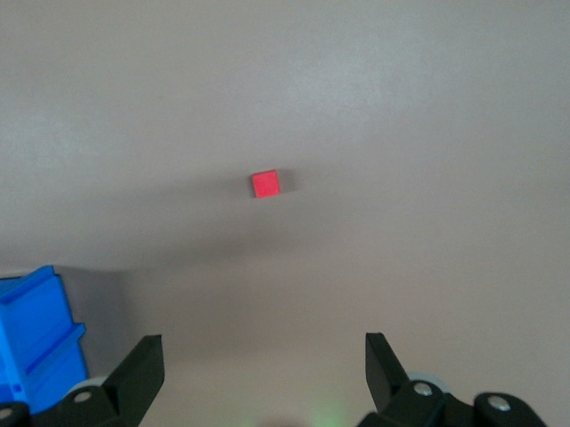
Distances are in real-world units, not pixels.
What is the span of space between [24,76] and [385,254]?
0.627 m

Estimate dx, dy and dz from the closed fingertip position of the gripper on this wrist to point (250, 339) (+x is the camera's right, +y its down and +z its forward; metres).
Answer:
(-0.055, 0.166, 0.459)

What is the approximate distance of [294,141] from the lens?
1.745ft

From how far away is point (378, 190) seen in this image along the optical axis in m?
0.548

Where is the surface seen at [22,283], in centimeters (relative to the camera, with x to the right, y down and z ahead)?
(-41.2, 10.7, 53.1)

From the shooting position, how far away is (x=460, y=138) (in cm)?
52.5

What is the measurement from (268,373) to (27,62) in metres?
0.644

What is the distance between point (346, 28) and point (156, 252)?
46.0 cm

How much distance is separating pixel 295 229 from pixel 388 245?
0.158 metres

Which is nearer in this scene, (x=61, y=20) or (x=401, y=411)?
(x=401, y=411)

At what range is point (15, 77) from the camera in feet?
1.691

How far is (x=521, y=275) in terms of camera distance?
580mm

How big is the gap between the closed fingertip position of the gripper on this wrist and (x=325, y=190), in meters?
0.405

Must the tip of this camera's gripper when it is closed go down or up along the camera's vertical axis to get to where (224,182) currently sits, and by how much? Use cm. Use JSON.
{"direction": "up", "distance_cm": 11.1}

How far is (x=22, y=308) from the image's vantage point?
1.649ft

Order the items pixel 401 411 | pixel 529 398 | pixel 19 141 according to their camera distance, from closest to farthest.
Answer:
1. pixel 401 411
2. pixel 19 141
3. pixel 529 398

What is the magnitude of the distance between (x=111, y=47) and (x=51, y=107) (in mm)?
135

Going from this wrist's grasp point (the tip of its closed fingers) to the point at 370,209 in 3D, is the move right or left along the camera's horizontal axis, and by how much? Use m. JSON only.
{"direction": "right", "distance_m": 0.144}

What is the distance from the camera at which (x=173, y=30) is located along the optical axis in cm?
49.4

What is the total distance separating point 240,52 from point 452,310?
0.548 meters

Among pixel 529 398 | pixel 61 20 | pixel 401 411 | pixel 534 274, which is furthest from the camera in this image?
pixel 529 398

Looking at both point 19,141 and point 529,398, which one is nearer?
point 19,141

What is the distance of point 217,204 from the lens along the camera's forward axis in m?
0.560

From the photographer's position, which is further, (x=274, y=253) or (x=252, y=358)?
(x=252, y=358)

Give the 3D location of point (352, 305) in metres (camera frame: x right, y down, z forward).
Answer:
(0.113, 0.158, 0.601)

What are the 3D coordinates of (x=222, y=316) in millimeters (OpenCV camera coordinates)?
(-115, 180, 612)

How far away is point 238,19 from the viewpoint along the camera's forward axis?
488 millimetres
